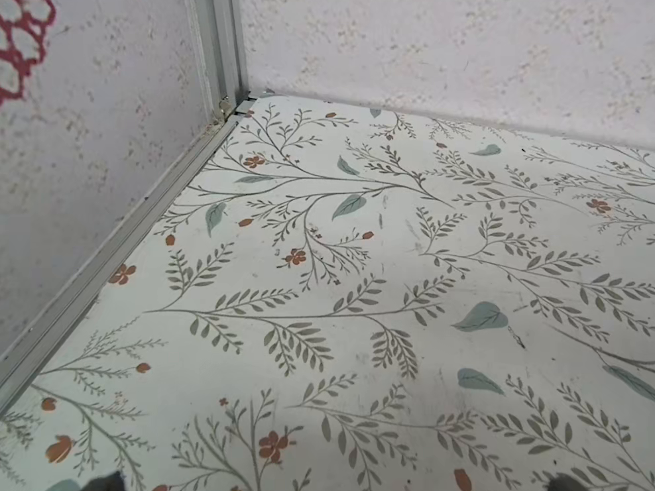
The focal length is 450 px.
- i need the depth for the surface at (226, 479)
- Estimated at 7.6 in.
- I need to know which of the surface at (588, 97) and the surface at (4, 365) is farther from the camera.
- Farther: the surface at (588, 97)
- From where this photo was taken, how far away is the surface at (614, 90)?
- It's roughly 15.4 in from the lens.
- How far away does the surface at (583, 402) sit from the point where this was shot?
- It's about 8.6 in away.
